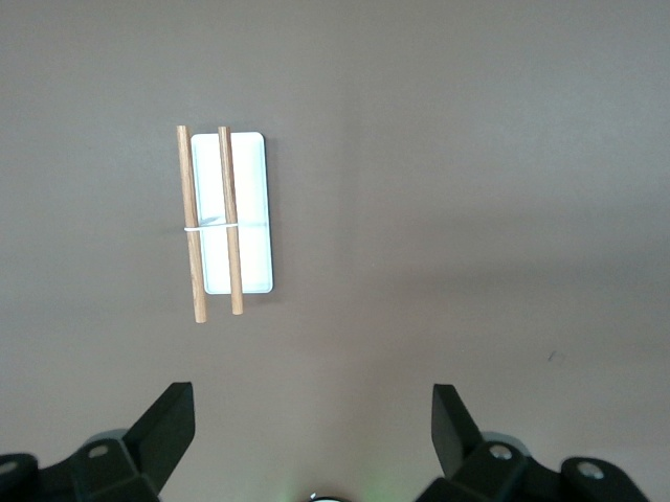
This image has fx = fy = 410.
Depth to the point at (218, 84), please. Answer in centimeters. 58.1 cm
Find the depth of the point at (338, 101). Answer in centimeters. 58.5 cm
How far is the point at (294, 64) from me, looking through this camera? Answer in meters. 0.576 m
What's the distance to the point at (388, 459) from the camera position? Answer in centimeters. 67.9 cm
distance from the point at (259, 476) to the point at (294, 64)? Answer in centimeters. 66.2 cm
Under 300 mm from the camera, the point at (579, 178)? nope
